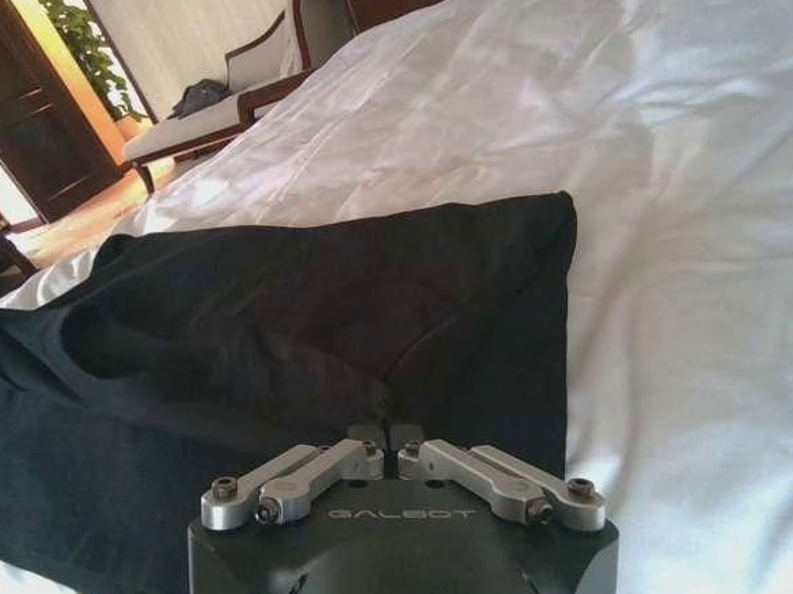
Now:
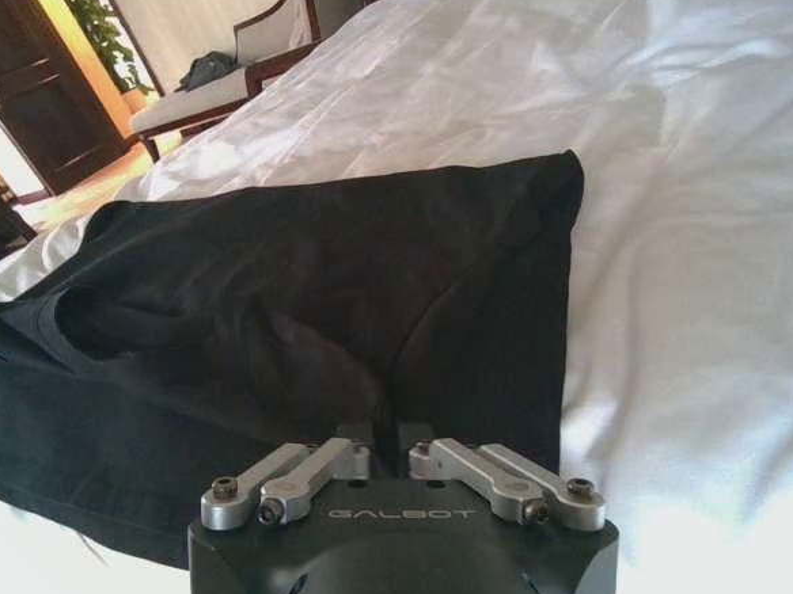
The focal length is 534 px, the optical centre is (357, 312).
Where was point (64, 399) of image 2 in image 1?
[61, 452]
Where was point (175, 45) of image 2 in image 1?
[168, 73]
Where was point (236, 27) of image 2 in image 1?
[228, 55]
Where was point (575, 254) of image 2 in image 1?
[571, 300]
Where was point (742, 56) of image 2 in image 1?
[725, 95]
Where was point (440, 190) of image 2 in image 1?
[435, 233]
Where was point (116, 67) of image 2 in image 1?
[109, 95]
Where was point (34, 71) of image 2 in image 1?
[27, 101]
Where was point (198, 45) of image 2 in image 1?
[191, 72]
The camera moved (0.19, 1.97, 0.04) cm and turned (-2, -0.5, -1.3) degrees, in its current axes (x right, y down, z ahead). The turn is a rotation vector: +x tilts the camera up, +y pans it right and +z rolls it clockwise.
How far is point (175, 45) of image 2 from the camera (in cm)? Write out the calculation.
In image 1: (168, 73)
Lens distortion: small
Without the rotation = (168, 73) rotated by (2, 0.5, 1.3) degrees = (176, 47)
Shift in y = 47 − 45 = 2 px, too small to triangulate
Estimated depth ≈ 406.6 cm
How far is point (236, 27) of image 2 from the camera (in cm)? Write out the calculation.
In image 1: (228, 55)
Lens distortion: small
Without the rotation = (228, 55) rotated by (2, 0.5, 1.3) degrees = (237, 29)
Shift in y = 29 − 27 = 2 px, too small to triangulate
Estimated depth ≈ 378.6 cm
